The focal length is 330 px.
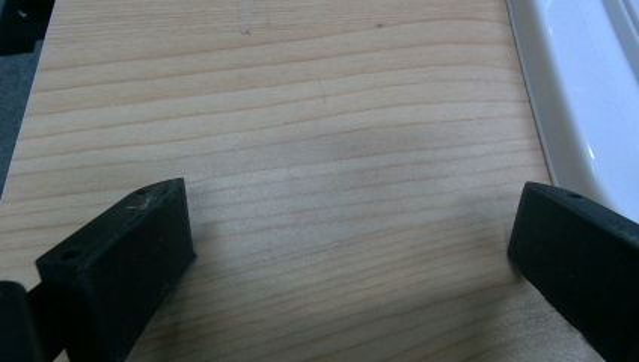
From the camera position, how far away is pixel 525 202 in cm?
7.9

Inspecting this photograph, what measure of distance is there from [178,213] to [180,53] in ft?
0.26

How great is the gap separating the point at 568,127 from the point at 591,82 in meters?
0.02

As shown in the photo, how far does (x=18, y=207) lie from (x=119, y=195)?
0.099 feet

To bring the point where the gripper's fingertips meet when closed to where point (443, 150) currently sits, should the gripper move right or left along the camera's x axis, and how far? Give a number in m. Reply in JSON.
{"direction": "right", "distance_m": 0.032}

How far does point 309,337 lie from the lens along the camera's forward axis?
0.281 ft

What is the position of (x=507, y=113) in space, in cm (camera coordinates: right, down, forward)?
(6.8, -2.4, 11.6)

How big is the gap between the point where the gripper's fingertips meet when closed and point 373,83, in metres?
0.04

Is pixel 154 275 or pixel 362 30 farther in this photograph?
pixel 362 30

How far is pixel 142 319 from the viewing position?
0.07 metres

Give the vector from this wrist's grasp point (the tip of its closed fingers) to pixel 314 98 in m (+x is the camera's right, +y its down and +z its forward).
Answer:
(-0.012, -0.036, 0.006)

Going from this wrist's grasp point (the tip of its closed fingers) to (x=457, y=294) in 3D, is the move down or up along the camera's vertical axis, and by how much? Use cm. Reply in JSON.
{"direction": "down", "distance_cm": 2.5}

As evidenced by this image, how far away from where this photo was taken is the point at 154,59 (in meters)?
0.12

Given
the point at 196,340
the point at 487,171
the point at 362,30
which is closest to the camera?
the point at 196,340

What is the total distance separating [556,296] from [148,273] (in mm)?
88

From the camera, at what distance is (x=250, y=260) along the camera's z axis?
3.70 inches

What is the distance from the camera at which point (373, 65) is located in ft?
0.41

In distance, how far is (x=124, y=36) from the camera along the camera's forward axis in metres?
0.13

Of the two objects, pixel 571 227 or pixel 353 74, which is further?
pixel 353 74

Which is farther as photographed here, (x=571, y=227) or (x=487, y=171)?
(x=487, y=171)

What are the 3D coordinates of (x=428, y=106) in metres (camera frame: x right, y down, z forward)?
(0.040, -0.027, 0.117)

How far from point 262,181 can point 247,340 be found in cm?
4.6

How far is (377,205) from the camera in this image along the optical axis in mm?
101

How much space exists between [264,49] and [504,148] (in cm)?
9.5

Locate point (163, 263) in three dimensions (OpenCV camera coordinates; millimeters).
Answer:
(-34, 18, 71)

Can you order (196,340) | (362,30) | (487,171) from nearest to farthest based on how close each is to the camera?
1. (196,340)
2. (487,171)
3. (362,30)

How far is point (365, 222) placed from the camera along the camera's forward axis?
99mm
